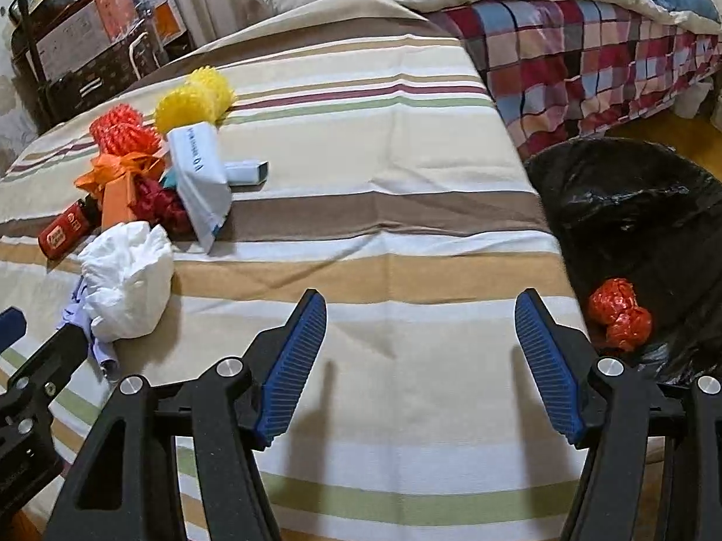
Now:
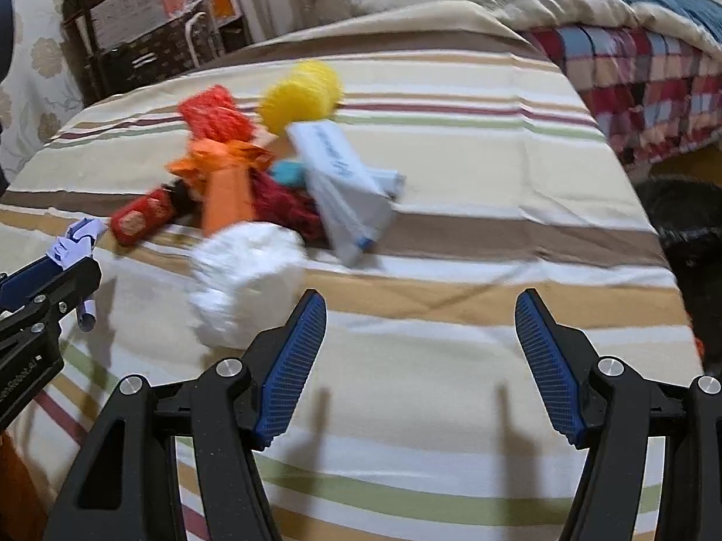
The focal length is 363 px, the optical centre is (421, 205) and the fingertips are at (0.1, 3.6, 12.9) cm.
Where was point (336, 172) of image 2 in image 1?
[194, 168]
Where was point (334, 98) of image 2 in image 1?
[225, 101]
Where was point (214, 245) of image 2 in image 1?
[99, 247]
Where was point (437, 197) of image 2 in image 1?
[298, 181]
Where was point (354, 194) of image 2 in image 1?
[204, 186]
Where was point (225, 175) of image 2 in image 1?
[116, 184]
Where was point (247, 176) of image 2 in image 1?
[132, 182]
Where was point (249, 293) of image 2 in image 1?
[135, 286]
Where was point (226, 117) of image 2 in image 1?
[126, 132]
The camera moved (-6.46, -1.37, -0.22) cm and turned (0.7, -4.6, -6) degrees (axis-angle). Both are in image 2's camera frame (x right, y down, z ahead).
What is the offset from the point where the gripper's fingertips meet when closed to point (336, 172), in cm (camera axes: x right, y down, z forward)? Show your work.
Match in image 1: (194, 168)
Lens distortion: too large to triangulate
Depth by eye: about 18.0 cm
Right of the camera = (x - centre x) * depth / focal length = (336 - 421) * 18.0 / 363 = -4.2 cm
Down from the camera = (y - centre y) * depth / focal length = (172 - 205) * 18.0 / 363 = -1.6 cm
Offset = (right, down, depth) - fingertips = (-4.2, -1.6, 18.0) - (0.1, 3.6, 12.9) = (-4.3, -5.2, 5.1) cm
Would closing now pinch that exact spot? no
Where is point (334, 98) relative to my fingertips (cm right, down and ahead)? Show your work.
Match in image 1: (225, 101)
Lens distortion: too large to triangulate
Depth by eye: about 27.9 cm
Right of the camera: about -7.1 cm
Down from the camera: about -8.7 cm
Offset = (right, down, depth) - fingertips = (-7.1, -8.7, 27.9) - (0.1, 3.6, 12.9) = (-7.2, -12.3, 15.0) cm
Would closing now pinch that exact spot? no
